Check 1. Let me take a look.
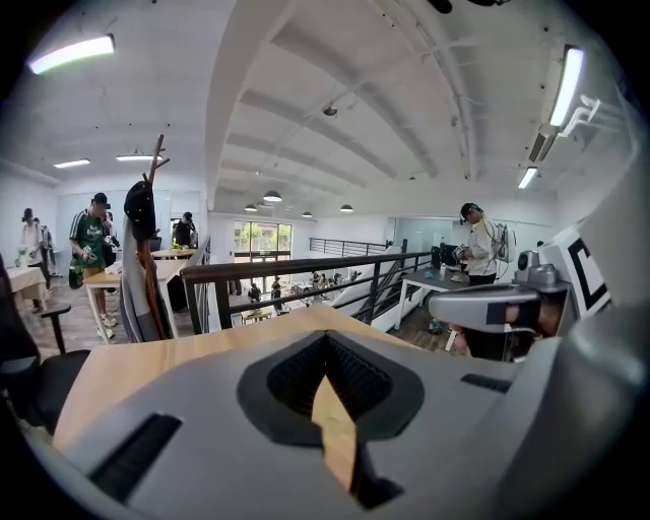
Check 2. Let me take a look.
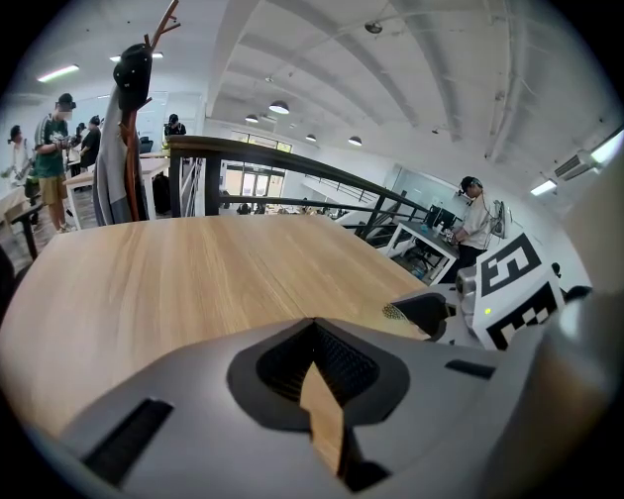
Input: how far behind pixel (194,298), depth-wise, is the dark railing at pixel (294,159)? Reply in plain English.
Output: It's 0.42 m farther away.
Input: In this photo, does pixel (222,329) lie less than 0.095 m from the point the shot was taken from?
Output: no
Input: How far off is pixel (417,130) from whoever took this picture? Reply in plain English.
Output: About 3.54 m.
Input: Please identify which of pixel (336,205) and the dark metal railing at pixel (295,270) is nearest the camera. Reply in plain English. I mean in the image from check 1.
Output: The nearer one is the dark metal railing at pixel (295,270).
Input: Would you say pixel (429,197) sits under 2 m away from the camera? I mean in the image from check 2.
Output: no
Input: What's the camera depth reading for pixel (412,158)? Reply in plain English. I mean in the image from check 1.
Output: About 3.63 m.
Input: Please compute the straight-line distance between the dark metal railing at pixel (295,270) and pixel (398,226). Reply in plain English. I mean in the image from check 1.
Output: I get 5.90 m.
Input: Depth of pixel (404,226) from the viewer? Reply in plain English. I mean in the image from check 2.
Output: The depth is 1.55 m.
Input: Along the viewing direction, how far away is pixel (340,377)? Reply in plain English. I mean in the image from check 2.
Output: The camera is 0.07 m from pixel (340,377).
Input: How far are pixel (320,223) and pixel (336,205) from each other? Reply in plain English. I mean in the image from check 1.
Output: It's about 1.13 m.
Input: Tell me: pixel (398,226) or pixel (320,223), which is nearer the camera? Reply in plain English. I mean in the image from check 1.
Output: Going with pixel (398,226).
